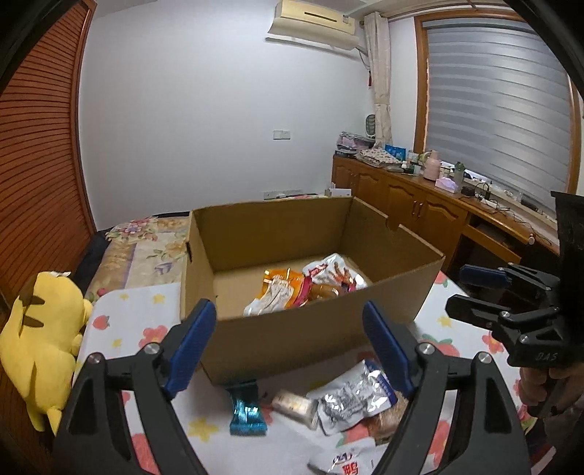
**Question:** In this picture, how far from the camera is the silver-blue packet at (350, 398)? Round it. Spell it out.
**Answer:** Eighteen centimetres.

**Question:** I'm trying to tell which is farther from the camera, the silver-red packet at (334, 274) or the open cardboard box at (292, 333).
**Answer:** The silver-red packet.

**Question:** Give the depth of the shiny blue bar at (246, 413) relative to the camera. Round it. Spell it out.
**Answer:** Seventeen centimetres.

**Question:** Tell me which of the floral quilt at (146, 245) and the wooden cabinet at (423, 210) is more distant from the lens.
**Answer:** The wooden cabinet.

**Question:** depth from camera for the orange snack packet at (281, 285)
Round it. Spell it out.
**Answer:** Thirty-five centimetres.

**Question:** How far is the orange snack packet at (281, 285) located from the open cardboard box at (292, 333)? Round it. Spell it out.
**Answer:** Sixteen centimetres.

